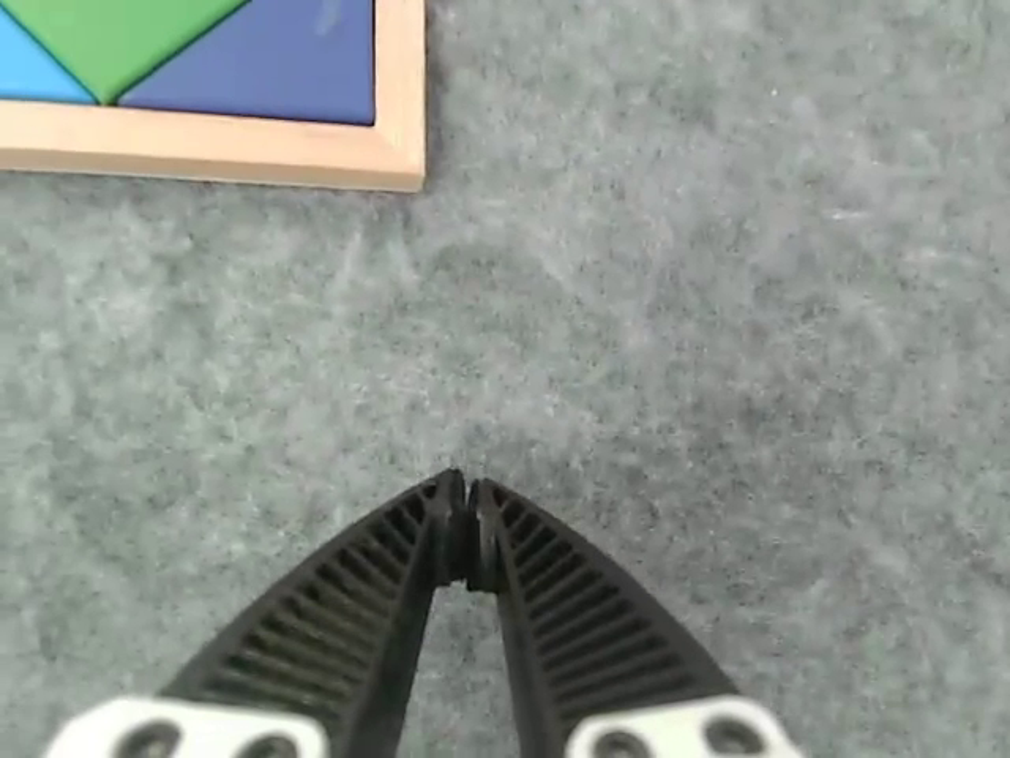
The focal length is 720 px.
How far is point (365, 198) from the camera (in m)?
0.163
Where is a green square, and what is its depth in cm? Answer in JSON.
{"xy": [111, 43], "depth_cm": 14.8}
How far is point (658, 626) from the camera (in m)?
0.091
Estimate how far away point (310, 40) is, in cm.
15.9
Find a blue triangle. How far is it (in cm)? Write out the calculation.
Location: (286, 59)
Endpoints: (166, 62), (373, 62)
Size in pixels = 373 − 166 = 207 px
Physical size ≈ 4.3 cm
Depth = focal length × physical size ÷ size in pixels = 720 × 4.3 ÷ 207 = 15.0 cm
